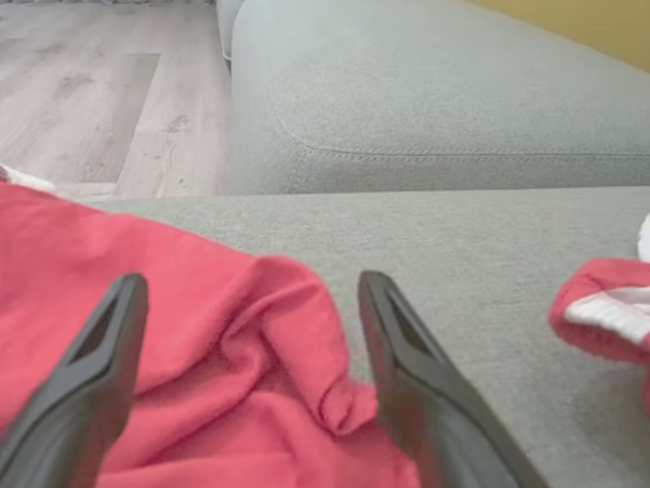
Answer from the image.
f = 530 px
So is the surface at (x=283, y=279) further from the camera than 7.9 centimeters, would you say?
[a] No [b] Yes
b
